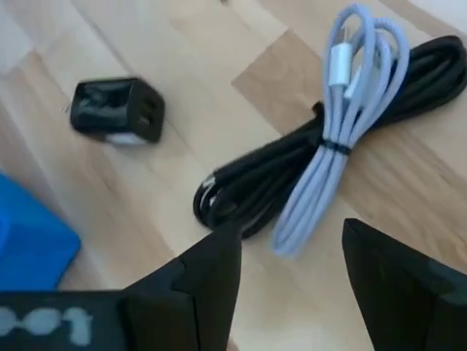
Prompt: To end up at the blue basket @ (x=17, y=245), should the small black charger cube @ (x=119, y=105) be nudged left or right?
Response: Left.

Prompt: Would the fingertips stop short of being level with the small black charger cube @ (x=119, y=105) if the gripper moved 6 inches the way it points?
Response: No.

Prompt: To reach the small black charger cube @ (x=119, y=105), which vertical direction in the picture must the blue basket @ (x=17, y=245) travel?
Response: Up.

